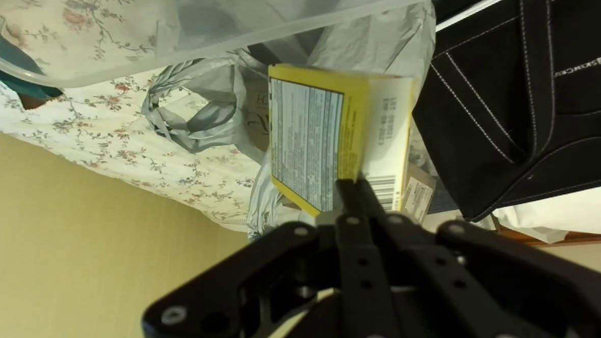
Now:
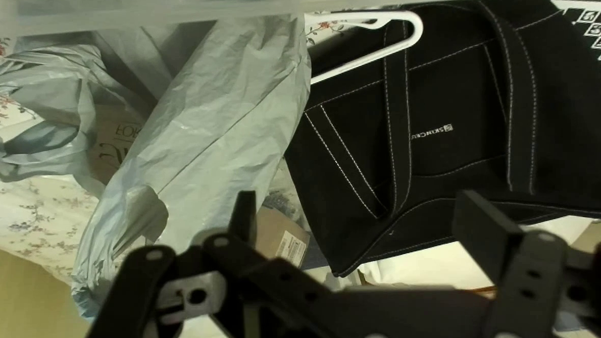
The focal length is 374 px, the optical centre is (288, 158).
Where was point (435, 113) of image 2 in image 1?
[586, 46]
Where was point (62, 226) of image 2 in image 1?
[215, 179]
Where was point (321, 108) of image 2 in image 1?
[446, 55]
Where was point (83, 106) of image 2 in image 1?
[237, 87]
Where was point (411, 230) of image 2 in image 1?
[554, 173]
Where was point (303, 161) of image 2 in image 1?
[429, 110]
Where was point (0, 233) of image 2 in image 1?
[172, 187]
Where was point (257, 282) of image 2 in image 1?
on the gripper
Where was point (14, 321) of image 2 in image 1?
[187, 253]
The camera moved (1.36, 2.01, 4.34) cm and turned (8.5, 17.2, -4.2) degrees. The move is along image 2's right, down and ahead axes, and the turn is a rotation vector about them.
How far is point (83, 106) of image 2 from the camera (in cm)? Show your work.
Match in image 1: (237, 87)
Lens distortion: small
Without the rotation = (237, 87) rotated by (-8.5, -17.2, 4.2) degrees = (120, 132)
Disparity in x = 120 − 83 = 37 px
Pixels from centre = 120 − 288 = -168 px
Depth = (focal length × move right − pixels from centre × move ahead) / disparity = (374 × 1.36 − (-168) × 4.34) / 37 = (508.64 − (-729.12)) / 37 = 1237.76 / 37 = 33.5 cm
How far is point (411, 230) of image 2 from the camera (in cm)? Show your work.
Match in image 1: (554, 173)
Lens distortion: small
Without the rotation = (554, 173) rotated by (-8.5, -17.2, 4.2) degrees = (411, 237)
Disparity in y = 237 − 230 = 7 px, too small to triangulate
Depth ≈ 57.9 cm
